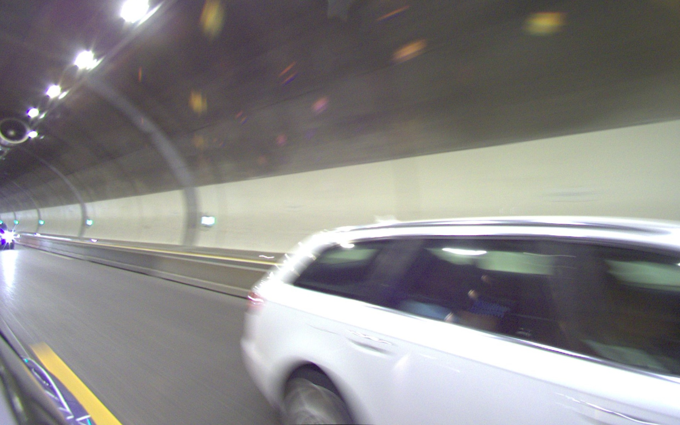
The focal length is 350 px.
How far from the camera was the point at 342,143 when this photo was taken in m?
11.3

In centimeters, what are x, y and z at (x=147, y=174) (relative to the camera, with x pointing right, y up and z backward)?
(-1109, 212, -2098)

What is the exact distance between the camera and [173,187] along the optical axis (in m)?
19.7

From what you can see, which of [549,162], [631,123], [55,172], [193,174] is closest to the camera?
[631,123]

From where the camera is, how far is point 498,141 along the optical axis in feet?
27.7

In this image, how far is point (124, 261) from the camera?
10.4 metres

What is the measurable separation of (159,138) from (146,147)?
211cm

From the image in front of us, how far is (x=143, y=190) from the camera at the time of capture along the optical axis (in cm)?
2232

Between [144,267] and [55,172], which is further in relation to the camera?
[55,172]

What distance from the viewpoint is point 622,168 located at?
7.10 metres

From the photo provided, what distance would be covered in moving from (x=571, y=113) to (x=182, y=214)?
1815cm

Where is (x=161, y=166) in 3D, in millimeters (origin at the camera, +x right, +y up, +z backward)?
(-9469, 2350, -19309)

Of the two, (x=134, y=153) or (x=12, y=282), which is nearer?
(x=12, y=282)

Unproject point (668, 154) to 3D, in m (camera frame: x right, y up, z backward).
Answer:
(6.26, 1.02, -6.62)

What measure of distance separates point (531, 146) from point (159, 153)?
17344mm

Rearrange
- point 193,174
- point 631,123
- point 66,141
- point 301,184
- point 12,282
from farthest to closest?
1. point 66,141
2. point 193,174
3. point 301,184
4. point 12,282
5. point 631,123

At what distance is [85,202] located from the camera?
30792 millimetres

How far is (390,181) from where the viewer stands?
10620 millimetres

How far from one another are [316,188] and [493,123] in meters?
6.25

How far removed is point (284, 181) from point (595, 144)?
970 centimetres

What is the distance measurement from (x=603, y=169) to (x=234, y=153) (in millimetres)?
12430

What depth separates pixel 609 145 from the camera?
7145 millimetres

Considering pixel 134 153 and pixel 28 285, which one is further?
pixel 134 153
